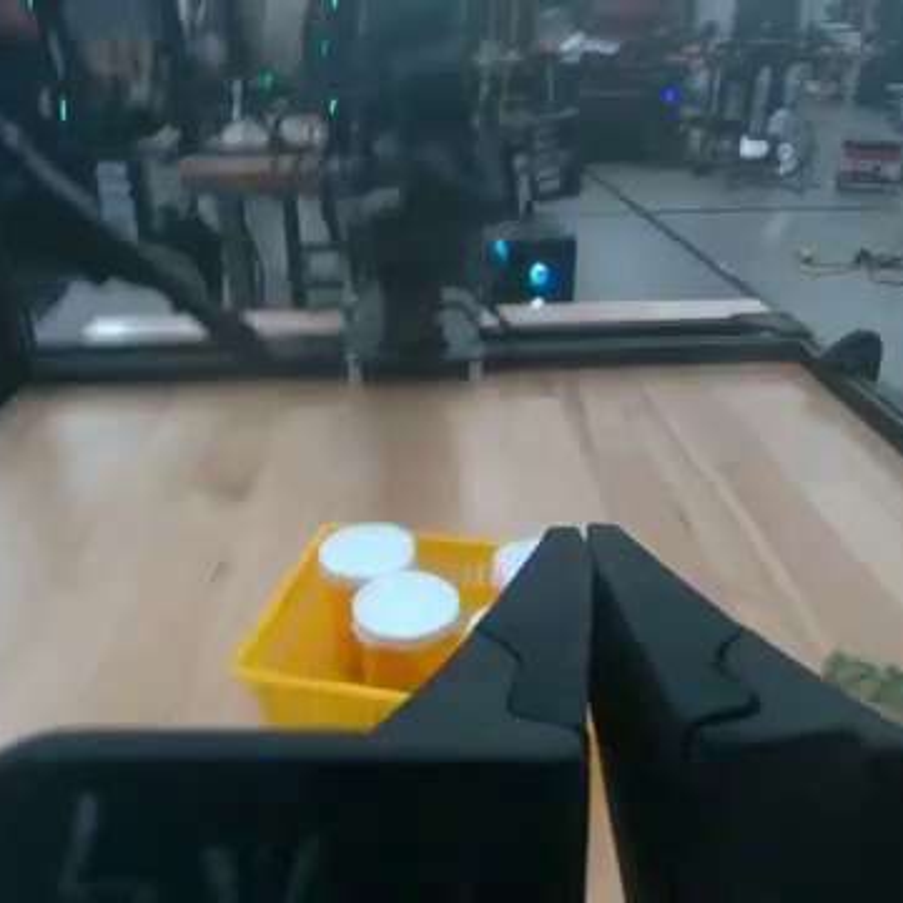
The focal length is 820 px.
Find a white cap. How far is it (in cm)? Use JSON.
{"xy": [407, 603], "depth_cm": 34.9}
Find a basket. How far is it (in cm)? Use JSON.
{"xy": [294, 638], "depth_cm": 36.8}
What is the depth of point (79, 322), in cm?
73.1
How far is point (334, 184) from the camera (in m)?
0.537
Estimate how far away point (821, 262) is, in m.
4.261
